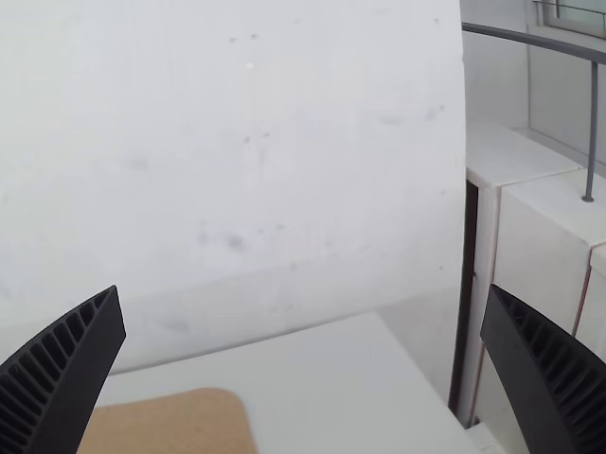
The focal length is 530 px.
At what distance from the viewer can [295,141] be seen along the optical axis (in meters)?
0.763

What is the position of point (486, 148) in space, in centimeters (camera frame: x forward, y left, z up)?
(101.6, -36.5, 18.6)

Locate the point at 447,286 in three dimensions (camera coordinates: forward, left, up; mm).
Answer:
(956, -259, -90)

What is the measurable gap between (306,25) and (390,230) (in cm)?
37.2

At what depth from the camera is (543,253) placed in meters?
0.765

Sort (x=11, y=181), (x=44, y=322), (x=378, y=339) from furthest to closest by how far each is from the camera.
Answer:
(x=44, y=322)
(x=11, y=181)
(x=378, y=339)

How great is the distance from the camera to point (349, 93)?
0.748 m

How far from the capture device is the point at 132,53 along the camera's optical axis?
63.9 cm

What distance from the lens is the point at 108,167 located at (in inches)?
27.68

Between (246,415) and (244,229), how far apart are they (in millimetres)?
384

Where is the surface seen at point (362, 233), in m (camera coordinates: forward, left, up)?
(0.861, -0.086, 0.009)

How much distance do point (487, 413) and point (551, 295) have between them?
0.389 m

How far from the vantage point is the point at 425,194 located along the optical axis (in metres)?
0.859

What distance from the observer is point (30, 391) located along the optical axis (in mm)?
90

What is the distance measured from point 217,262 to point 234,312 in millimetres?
102

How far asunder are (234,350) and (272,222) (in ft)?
0.949

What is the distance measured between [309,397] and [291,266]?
15.07 inches

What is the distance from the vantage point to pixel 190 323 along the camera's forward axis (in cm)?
85.3

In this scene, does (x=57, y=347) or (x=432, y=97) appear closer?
(x=57, y=347)

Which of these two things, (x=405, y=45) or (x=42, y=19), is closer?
(x=42, y=19)

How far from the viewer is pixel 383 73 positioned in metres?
0.747

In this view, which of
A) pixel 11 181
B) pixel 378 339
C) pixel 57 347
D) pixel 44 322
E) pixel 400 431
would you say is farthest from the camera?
pixel 44 322

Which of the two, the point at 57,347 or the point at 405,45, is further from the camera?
the point at 405,45
